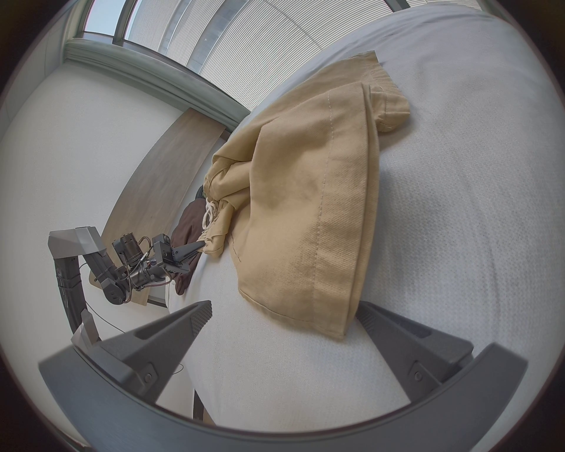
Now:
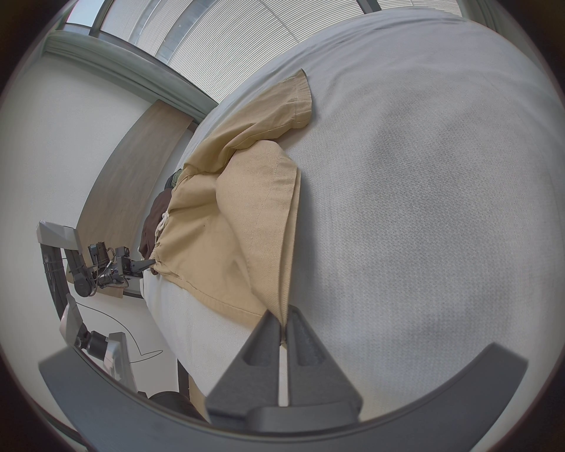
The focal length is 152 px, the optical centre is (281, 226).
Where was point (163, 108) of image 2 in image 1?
[194, 116]
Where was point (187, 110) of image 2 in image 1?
[220, 118]
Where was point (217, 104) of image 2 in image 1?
[250, 112]
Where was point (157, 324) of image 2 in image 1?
hidden
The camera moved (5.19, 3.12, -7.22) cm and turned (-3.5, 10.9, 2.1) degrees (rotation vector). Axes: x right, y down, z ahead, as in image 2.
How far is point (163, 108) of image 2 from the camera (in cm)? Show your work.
Same point in image 1: (194, 116)
Lens distortion: too large to triangulate
Estimated depth: about 88.1 cm
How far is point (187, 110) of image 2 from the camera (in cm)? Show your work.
Same point in image 1: (220, 118)
Lens distortion: too large to triangulate
Estimated depth: about 99.1 cm
